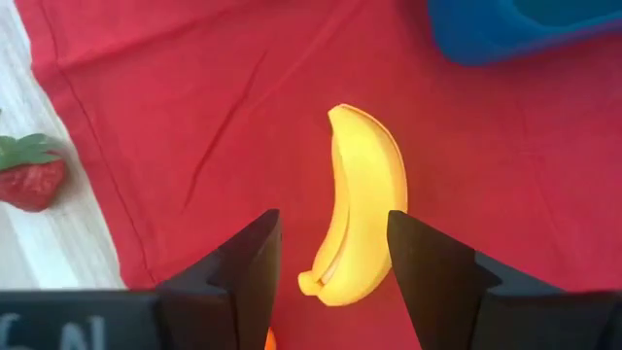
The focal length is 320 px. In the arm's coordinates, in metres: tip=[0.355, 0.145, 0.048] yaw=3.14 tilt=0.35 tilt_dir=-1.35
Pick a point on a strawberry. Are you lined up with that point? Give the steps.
Strawberry: pixel (29, 173)
Going straight down, the gripper lands at: (340, 213)
Offset right in the picture ≈ -0.146 m
Offset up in the picture ≈ 0.018 m
Picture right, in the arm's axes = (cos(yaw), sin(yaw)) = (cos(3.14), sin(3.14)) = (-1.000, 0.002)
Picture up, in the arm's axes = (-sin(yaw), cos(yaw)) = (-0.002, -1.000)
Move = offset right × picture right + offset up × picture up = -0.146 × (-1.000, 0.002) + 0.018 × (-0.002, -1.000) = (0.146, -0.018) m
Target = tip + move = (0.355, 0.145) + (0.146, -0.018) = (0.501, 0.127) m
Length of the move = √(0.146² + (-0.018)²) = 0.147 m
Lined up (within 0.02 m)? 0.147 ≥ 0.02, so no
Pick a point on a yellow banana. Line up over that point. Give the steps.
Yellow banana: pixel (359, 205)
Going straight down, the gripper lands at: (340, 213)
Offset right in the picture ≈ 0.008 m
Offset up in the picture ≈ 0.004 m
Picture right, in the arm's axes = (cos(yaw), sin(yaw)) = (cos(3.14), sin(3.14)) = (-1.000, 0.002)
Picture up, in the arm's axes = (-sin(yaw), cos(yaw)) = (-0.002, -1.000)
Move = offset right × picture right + offset up × picture up = 0.008 × (-1.000, 0.002) + 0.004 × (-0.002, -1.000) = (-0.008, -0.004) m
Target = tip + move = (0.355, 0.145) + (-0.008, -0.004) = (0.347, 0.141) m
Length of the move = √((-0.008)² + (-0.004)²) = 0.009 m
Lined up to begin with (within 0.02 m)? 0.009 < 0.02, so yes
